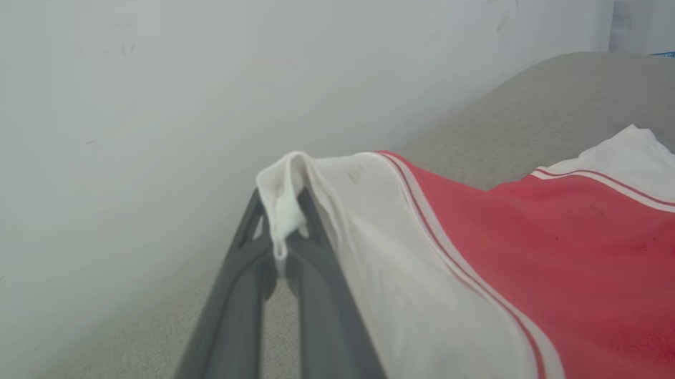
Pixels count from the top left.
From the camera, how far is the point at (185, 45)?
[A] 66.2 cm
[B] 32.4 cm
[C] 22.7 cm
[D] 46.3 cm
D
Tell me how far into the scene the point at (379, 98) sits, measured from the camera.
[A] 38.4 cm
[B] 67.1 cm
B
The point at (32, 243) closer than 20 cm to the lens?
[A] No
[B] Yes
A
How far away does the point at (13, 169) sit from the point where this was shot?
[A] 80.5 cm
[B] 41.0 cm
B
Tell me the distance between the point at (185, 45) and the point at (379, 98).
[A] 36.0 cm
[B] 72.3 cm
A
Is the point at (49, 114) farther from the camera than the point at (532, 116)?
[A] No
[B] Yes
A
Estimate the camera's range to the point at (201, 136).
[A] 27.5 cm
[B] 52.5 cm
B
